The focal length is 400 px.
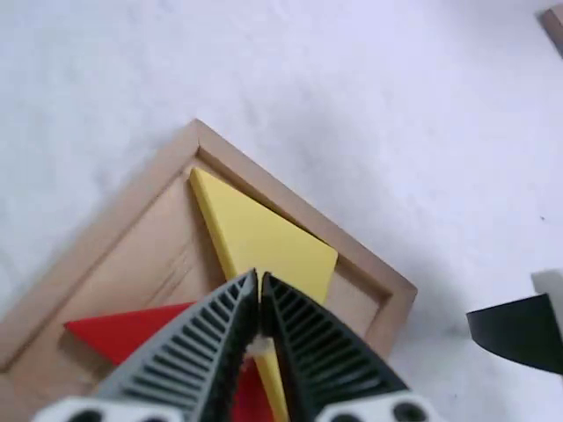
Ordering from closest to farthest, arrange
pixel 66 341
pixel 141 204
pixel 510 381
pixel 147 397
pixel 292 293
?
1. pixel 147 397
2. pixel 292 293
3. pixel 66 341
4. pixel 141 204
5. pixel 510 381

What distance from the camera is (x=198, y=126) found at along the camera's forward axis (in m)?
0.179

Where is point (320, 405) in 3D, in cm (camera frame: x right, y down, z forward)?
(0.8, 3.8, 7.8)

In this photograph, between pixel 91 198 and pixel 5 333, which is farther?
pixel 91 198

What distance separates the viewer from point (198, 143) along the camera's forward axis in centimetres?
17.7

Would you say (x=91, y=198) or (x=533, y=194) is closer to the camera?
(x=91, y=198)

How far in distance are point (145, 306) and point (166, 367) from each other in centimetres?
6.7

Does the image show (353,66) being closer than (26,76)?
No

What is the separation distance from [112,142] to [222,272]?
0.071 metres

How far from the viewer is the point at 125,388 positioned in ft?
0.262

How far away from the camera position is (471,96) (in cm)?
24.2

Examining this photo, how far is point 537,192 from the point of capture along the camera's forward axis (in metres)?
0.233

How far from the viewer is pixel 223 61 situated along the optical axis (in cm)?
19.6

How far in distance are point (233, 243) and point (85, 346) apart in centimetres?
6.3

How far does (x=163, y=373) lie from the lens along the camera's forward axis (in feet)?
0.275

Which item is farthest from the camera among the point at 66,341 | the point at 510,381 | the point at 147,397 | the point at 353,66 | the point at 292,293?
the point at 353,66

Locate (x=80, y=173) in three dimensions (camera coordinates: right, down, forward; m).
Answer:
(-0.080, -0.016, 0.158)

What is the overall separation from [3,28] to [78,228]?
3.73 inches

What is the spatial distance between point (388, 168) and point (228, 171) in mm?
84

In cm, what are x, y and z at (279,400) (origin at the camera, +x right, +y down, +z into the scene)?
(-0.1, 6.8, 14.4)

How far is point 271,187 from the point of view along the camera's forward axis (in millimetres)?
181

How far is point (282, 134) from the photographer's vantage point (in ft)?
0.631

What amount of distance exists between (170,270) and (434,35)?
214 millimetres
